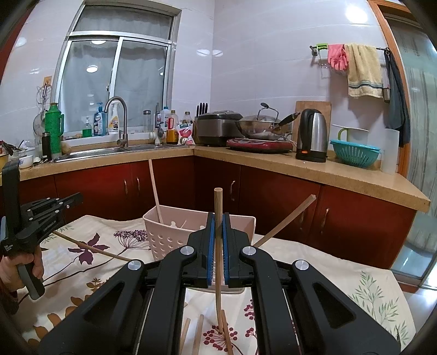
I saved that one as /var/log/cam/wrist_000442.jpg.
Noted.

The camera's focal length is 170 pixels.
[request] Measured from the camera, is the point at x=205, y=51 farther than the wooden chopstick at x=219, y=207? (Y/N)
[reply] Y
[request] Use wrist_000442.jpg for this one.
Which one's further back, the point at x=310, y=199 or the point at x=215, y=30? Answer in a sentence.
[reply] Of the two, the point at x=310, y=199 and the point at x=215, y=30, the farther is the point at x=215, y=30.
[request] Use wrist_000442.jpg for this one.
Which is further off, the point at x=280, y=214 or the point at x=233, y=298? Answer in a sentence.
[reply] Looking at the point at x=280, y=214 and the point at x=233, y=298, the one further back is the point at x=280, y=214.
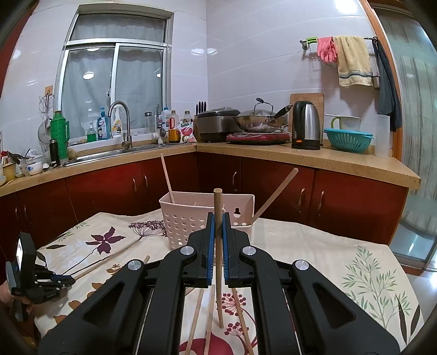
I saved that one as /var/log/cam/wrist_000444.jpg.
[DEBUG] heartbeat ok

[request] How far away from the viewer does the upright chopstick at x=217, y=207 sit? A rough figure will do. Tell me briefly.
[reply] The depth of the upright chopstick at x=217, y=207 is 111 millimetres.
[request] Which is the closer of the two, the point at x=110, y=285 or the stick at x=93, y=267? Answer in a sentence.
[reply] Between the point at x=110, y=285 and the stick at x=93, y=267, the one closer to the camera is the point at x=110, y=285.
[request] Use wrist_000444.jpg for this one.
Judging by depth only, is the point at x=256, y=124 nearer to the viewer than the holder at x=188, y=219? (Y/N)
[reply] N
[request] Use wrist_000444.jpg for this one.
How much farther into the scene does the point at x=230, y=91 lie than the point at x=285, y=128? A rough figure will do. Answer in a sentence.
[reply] The point at x=230, y=91 is farther from the camera than the point at x=285, y=128 by 451 millimetres.
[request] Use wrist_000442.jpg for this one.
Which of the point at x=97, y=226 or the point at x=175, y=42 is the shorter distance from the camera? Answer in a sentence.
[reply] In the depth comparison of the point at x=97, y=226 and the point at x=175, y=42, the closer one is the point at x=97, y=226.
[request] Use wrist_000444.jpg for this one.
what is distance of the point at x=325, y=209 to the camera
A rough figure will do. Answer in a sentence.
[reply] The range from the camera to the point at x=325, y=209 is 523 millimetres.
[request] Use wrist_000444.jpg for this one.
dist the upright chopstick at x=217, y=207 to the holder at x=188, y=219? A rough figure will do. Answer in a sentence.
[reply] The real-world distance between the upright chopstick at x=217, y=207 and the holder at x=188, y=219 is approximately 216 millimetres.
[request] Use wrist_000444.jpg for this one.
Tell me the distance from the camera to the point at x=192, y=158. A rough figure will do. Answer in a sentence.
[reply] The point at x=192, y=158 appears at a camera distance of 1046 millimetres.
